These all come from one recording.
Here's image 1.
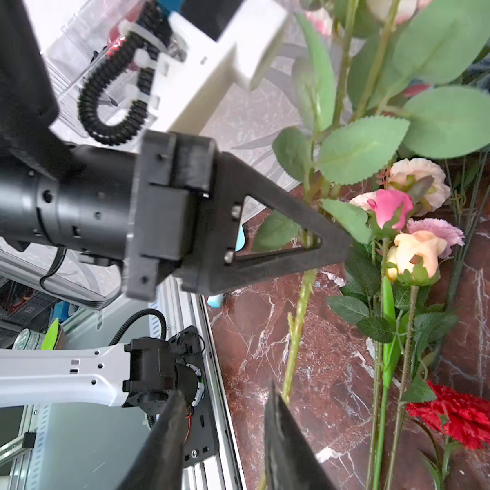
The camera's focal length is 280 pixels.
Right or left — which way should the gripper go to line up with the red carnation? right
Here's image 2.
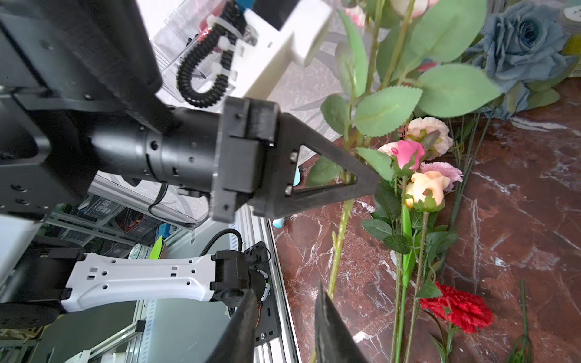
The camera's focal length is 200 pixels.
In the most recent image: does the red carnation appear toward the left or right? right
